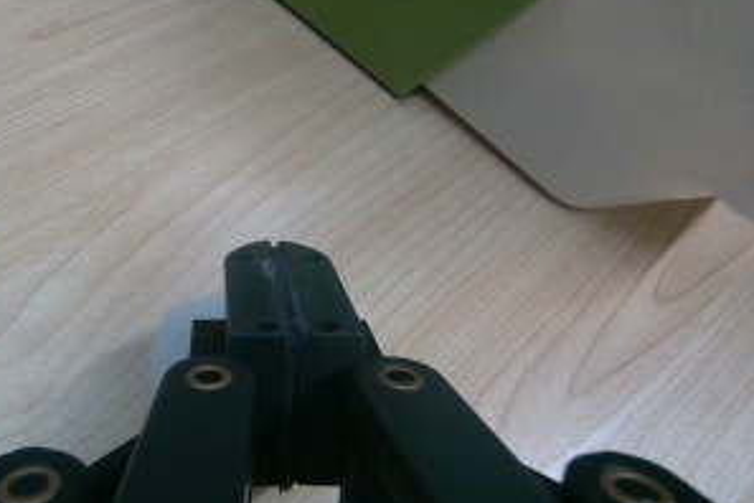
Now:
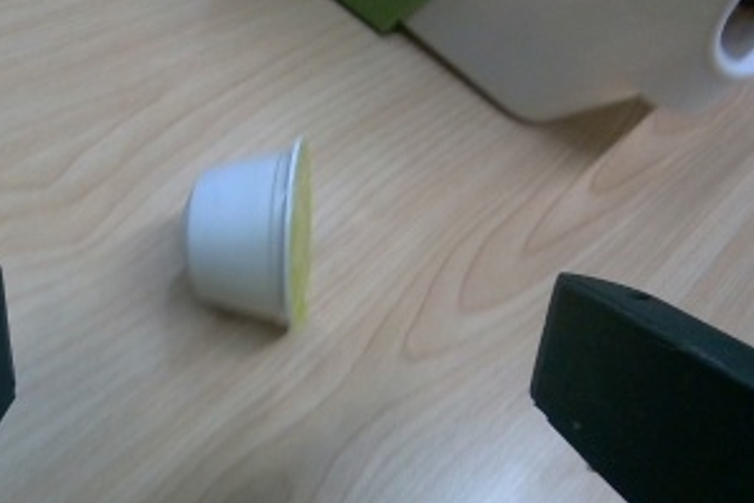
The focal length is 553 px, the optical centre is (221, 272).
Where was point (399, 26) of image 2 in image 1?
[421, 88]
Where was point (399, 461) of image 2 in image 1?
out of view
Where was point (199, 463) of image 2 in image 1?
out of view
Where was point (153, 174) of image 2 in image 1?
[124, 309]
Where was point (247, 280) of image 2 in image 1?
hidden
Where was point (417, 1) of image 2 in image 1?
[440, 68]
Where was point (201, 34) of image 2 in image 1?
[186, 113]
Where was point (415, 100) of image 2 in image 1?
[438, 185]
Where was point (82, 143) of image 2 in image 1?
[43, 272]
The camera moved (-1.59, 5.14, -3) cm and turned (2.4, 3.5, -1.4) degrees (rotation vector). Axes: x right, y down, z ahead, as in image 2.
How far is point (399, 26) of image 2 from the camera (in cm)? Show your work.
Match in image 1: (421, 88)
Lens distortion: small
Without the rotation = (421, 88) rotated by (-2.4, -3.5, 1.4) degrees = (385, 121)
Disparity in y = 121 - 26 = 95 px
Pixels from centre = 121 - 272 = -151 px
Depth = (focal length * move down - pixels from centre * move ahead) / disparity = (553 * 5.14 - (-151) * (-3)) / 95 = (2842.42 - 453) / 95 = 2389.42 / 95 = 25.2 cm
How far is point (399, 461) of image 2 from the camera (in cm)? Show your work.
Match in image 1: out of view, so can't triangulate
Depth ~ 15.1 cm
